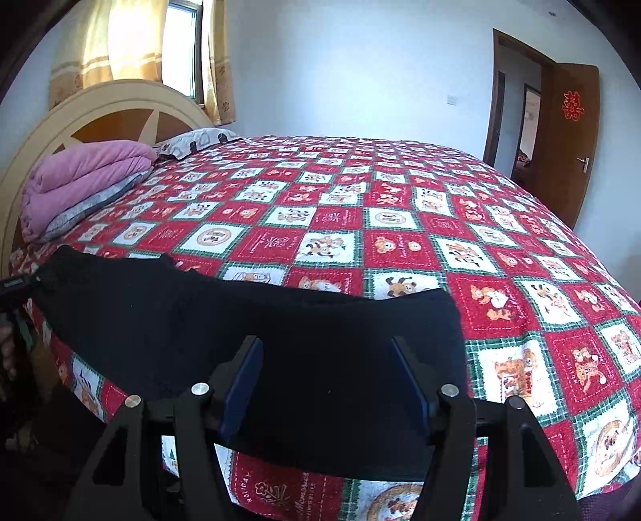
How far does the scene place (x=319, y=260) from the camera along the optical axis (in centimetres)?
30.1

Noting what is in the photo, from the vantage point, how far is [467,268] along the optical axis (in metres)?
0.268

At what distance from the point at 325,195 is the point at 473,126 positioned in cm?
233.9

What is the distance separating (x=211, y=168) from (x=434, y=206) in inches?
27.01

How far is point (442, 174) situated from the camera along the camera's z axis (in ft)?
2.252

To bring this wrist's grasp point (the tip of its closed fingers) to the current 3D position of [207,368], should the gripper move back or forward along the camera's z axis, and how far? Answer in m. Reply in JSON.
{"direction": "forward", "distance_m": 0.046}

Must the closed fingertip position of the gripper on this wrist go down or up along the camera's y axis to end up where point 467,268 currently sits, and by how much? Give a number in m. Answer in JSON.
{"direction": "up", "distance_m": 0.045}

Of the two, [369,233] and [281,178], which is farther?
[281,178]

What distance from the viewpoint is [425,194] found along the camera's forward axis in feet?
1.620

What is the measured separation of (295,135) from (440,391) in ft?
8.268

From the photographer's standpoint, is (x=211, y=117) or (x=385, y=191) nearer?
(x=385, y=191)

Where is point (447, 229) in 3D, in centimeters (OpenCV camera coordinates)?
(20.3, -7.6, 36.1)

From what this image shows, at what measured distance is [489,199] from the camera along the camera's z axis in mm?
530

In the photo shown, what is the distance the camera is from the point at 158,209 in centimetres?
44.2

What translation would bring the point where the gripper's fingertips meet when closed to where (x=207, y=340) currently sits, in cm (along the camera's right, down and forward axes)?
(-10.2, 2.0, 6.5)

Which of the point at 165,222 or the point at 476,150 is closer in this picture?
the point at 165,222

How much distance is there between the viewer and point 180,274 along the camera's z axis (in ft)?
0.812

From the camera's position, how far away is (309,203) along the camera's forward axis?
17.84 inches

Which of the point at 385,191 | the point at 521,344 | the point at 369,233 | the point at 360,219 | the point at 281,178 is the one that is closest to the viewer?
the point at 521,344

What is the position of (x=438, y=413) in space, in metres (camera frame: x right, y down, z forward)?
(0.038, 0.045, 0.065)

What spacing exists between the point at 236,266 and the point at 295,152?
0.700 metres

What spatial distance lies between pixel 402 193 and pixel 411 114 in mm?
2011

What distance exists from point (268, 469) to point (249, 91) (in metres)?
2.709

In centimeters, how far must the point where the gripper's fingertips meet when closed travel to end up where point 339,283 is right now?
13.7

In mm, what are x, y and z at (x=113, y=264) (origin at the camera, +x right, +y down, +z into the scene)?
(-294, -16, 252)

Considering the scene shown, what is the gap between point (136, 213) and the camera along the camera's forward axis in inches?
16.84

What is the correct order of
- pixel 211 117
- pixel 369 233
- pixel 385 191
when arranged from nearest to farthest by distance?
pixel 369 233 < pixel 385 191 < pixel 211 117
